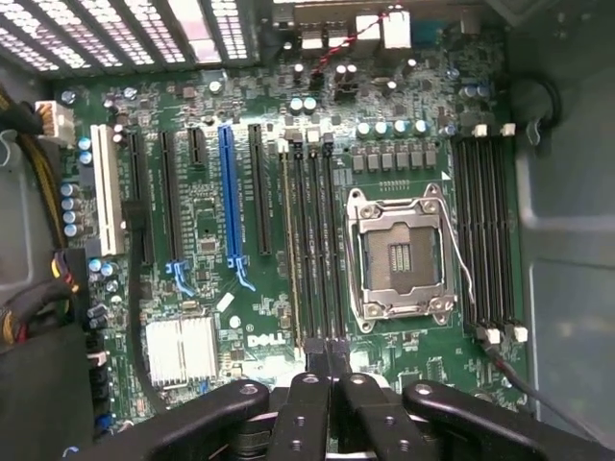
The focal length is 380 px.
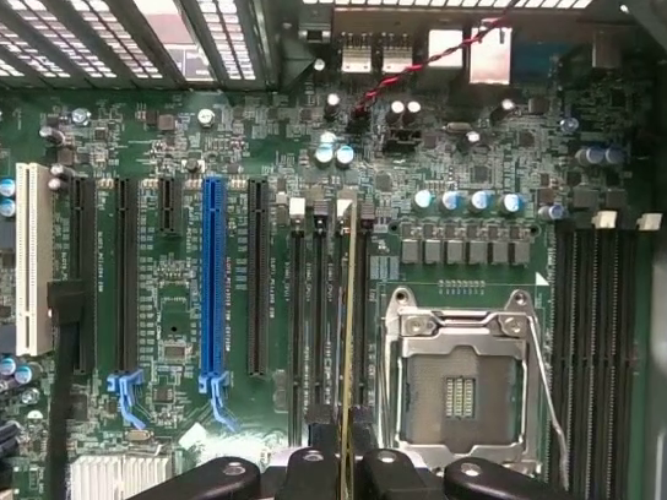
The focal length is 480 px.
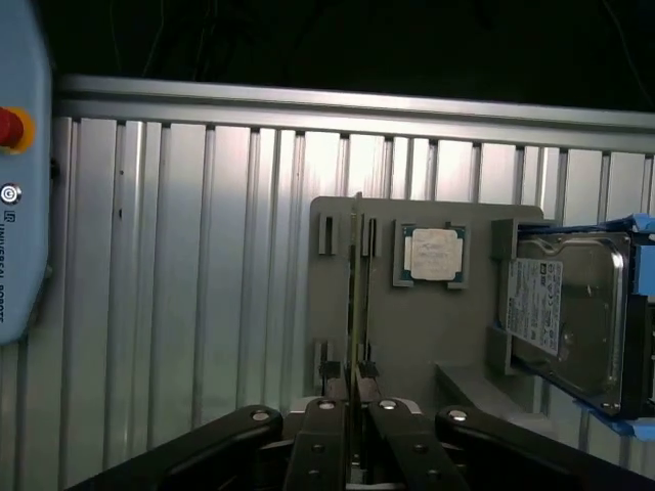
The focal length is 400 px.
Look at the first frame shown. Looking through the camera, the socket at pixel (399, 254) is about 10.7 inches away.
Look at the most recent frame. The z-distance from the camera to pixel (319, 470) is 3.0 inches.
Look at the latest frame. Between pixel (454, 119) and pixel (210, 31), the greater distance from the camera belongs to pixel (210, 31).
